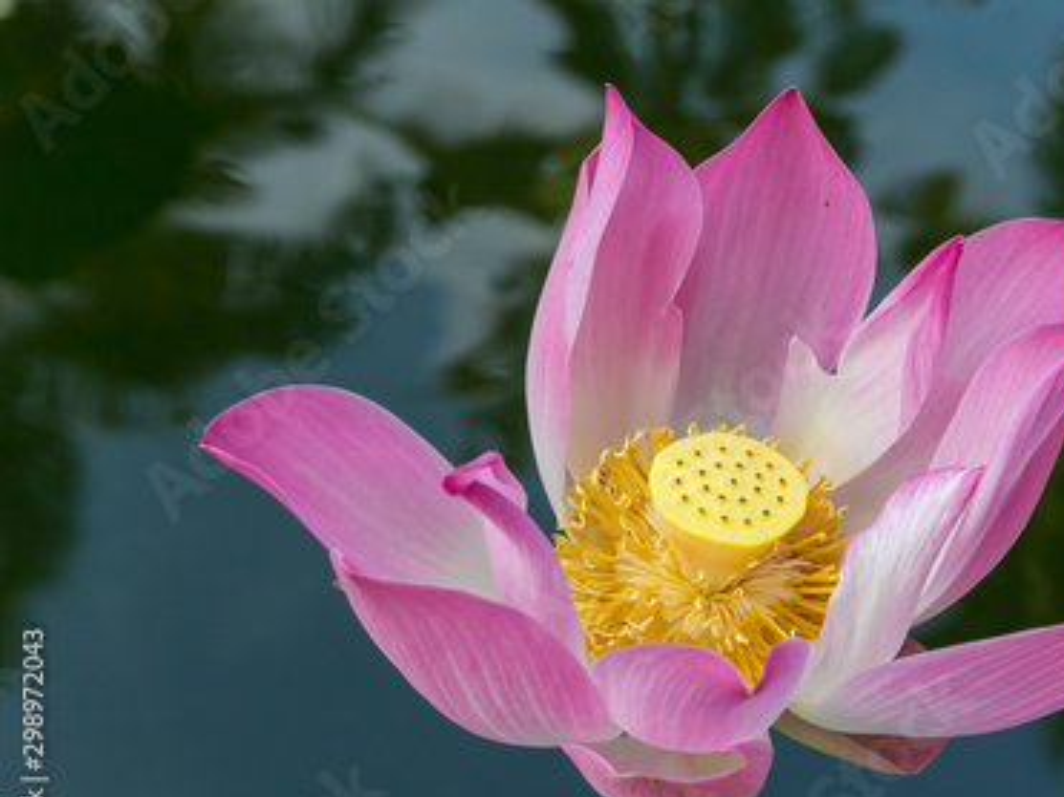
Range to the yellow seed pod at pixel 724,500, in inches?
15.6 inches
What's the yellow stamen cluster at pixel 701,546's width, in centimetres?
5.7 centimetres
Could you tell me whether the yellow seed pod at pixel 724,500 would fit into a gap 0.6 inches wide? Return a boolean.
false
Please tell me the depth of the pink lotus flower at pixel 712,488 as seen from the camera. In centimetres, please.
39.7 centimetres
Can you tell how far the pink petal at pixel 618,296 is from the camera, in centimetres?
40.8 centimetres
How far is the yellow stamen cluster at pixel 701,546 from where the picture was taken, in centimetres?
39.9 centimetres
